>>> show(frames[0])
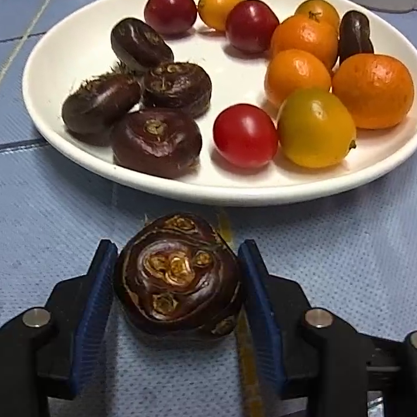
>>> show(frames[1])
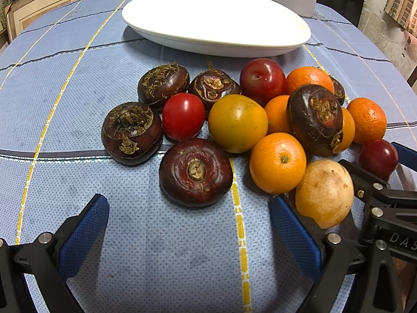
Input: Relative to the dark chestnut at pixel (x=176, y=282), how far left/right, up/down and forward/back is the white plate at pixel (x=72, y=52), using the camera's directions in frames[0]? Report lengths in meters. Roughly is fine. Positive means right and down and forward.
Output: -0.07, -0.11, 0.14
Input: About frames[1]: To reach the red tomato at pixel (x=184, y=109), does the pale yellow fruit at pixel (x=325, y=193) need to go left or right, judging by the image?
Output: left
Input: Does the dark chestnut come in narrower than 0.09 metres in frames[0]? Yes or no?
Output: Yes.
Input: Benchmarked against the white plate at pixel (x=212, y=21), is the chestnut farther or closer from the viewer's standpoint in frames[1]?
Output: closer
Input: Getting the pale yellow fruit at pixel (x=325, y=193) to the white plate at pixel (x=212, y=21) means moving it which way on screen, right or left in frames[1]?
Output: left
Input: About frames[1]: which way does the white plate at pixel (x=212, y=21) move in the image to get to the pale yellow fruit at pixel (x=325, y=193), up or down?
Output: down
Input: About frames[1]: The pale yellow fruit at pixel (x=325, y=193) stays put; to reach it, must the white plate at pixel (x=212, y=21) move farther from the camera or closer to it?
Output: closer
